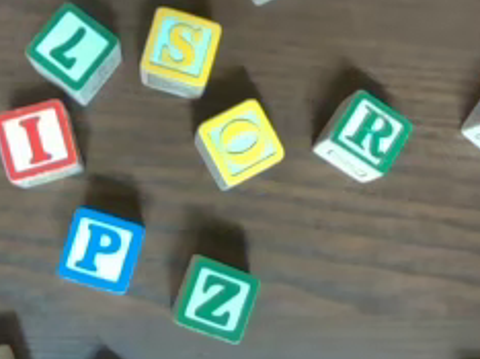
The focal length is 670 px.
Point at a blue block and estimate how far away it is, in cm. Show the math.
Position in the image: (103, 243)
Edge pixels: (66, 240), (136, 263)
Size in pixels = sqrt((136 - 66)^2 + (263 - 240)^2) = 74 px
True size ≈ 3.1 cm
Depth = focal length * true size / size in pixels = 670 * 3.1 / 74 = 28.1 cm
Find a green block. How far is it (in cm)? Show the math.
Position in the image: (218, 292)
Edge pixels: (181, 286), (250, 312)
Size in pixels = sqrt((250 - 181)^2 + (312 - 286)^2) = 74 px
True size ≈ 3.1 cm
Depth = focal length * true size / size in pixels = 670 * 3.1 / 74 = 28.1 cm
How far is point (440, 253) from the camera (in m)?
0.33
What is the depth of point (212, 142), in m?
0.29
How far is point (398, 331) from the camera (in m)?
0.32
